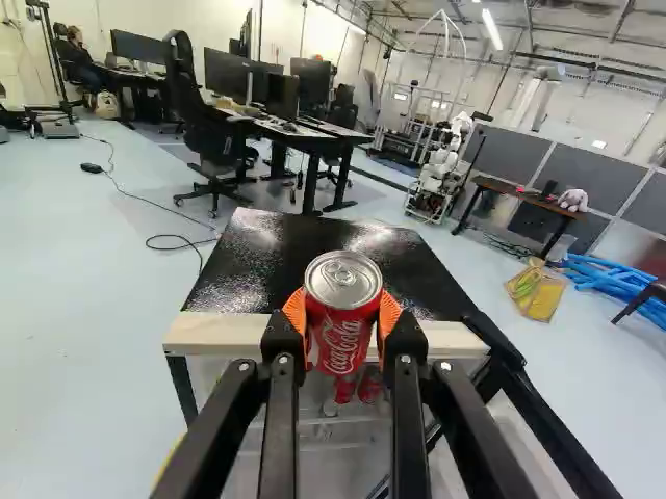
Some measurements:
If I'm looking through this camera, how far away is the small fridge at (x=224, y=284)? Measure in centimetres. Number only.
37
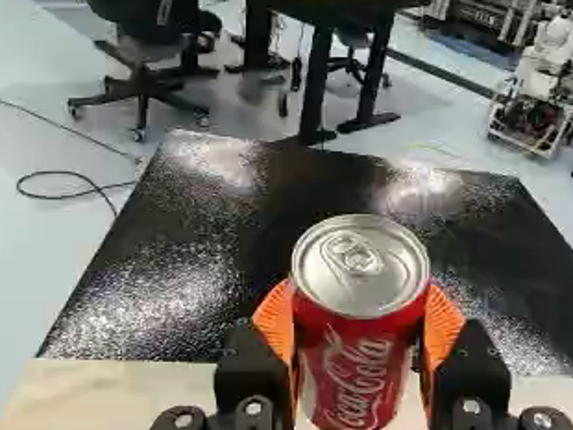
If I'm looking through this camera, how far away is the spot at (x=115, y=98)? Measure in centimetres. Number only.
243
